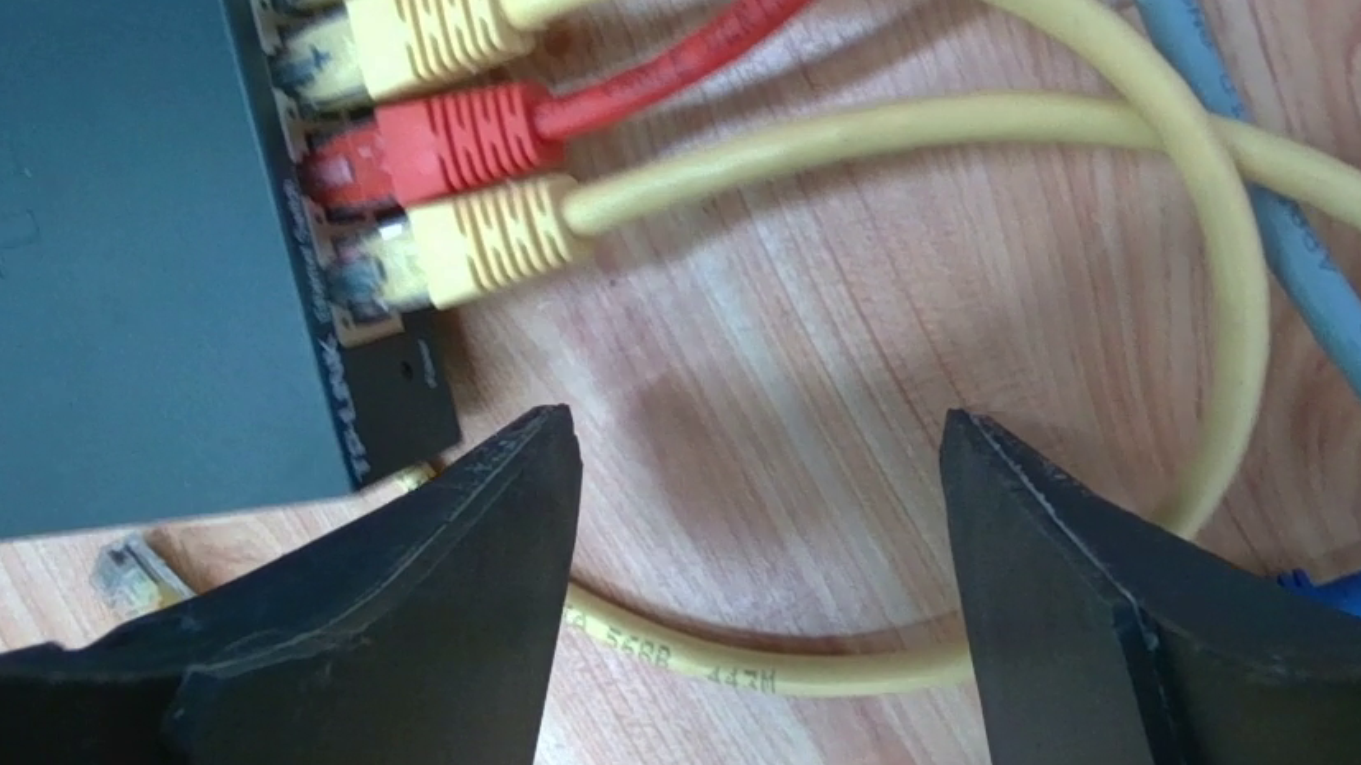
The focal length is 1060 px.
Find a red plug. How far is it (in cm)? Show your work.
Location: (450, 143)
Endpoints: (415, 100), (440, 196)
Size in the image = sqrt((440 - 415)**2 + (196 - 100)**2) = 99 px
Actual size ~ 1.3 cm
Distance = focal length * actual size / size in the image = 1060 * 1.3 / 99 = 13.9 cm
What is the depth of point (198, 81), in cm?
14.2
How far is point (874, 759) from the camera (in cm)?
16.5
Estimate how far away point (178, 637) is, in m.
0.073
